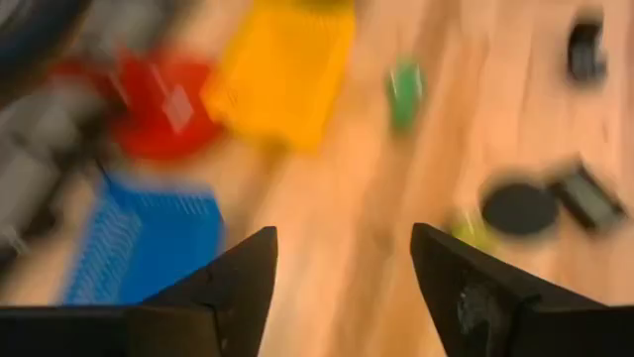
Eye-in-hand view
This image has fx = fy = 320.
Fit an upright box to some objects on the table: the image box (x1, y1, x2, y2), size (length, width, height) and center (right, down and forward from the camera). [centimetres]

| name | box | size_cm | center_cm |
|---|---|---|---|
| small black object | [568, 14, 606, 83] | [7.1, 3.6, 2.2] | [27.4, -13.3, 32.9] |

